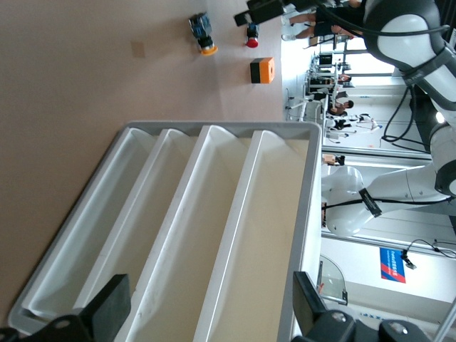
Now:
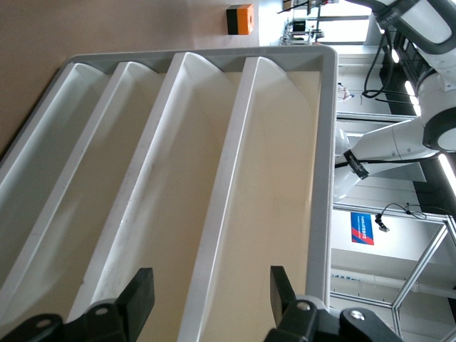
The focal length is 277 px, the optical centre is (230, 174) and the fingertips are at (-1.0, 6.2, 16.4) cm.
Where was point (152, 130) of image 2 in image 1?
[184, 183]
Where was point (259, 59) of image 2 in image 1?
[263, 132]
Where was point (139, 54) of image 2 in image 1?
[177, 123]
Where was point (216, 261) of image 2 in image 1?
[223, 283]
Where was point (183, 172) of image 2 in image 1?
[205, 213]
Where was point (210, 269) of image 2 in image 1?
[218, 287]
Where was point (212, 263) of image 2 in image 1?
[220, 283]
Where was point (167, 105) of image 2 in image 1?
[196, 164]
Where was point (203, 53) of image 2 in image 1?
[223, 124]
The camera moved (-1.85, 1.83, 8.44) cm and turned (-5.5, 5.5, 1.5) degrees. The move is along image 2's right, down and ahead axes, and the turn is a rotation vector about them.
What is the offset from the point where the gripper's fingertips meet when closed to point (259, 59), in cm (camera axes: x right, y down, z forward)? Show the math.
Match in image 1: (263, 132)
Lens distortion: small
Without the rotation = (263, 132) rotated by (5.5, -5.5, -1.5) degrees = (235, 104)
Shift in y = 104 - 59 = 45 px
Pixels from centre = 104 - 174 = -70 px
Depth = (focal length × move down - pixels from centre × move ahead) / shift = (277 × 1.83 - (-70) × 8.44) / 45 = (506.91 - (-590.8)) / 45 = 1097.71 / 45 = 24.4 cm
Right of the camera = (x - centre x) × depth / focal length = (259 - 230) × 24.4 / 277 = 2.6 cm
Down from the camera = (y - centre y) × depth / focal length = (59 - 174) × 24.4 / 277 = -10.1 cm
From the fingertips = (right, down, depth) - fingertips = (2.6, -10.1, 24.4) - (-1.0, 6.2, 16.4) = (3.6, -16.3, 8.0) cm
Would closing now pinch that exact spot? no
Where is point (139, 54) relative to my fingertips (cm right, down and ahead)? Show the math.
Match in image 1: (177, 123)
Lens distortion: small
Without the rotation = (177, 123) rotated by (5.5, -5.5, -1.5) degrees = (146, 95)
Shift in y = 95 - 54 = 41 px
Pixels from centre = 95 - 174 = -79 px
Depth = (focal length × move down - pixels from centre × move ahead) / shift = (277 × 1.83 - (-79) × 8.44) / 41 = (506.91 - (-666.76)) / 41 = 1173.67 / 41 = 28.6 cm
Right of the camera = (x - centre x) × depth / focal length = (139 - 230) × 28.6 / 277 = -9.4 cm
Down from the camera = (y - centre y) × depth / focal length = (54 - 174) × 28.6 / 277 = -12.4 cm
From the fingertips = (right, down, depth) - fingertips = (-9.4, -12.4, 28.6) - (-1.0, 6.2, 16.4) = (-8.4, -18.6, 12.2) cm
Would closing now pinch that exact spot? no
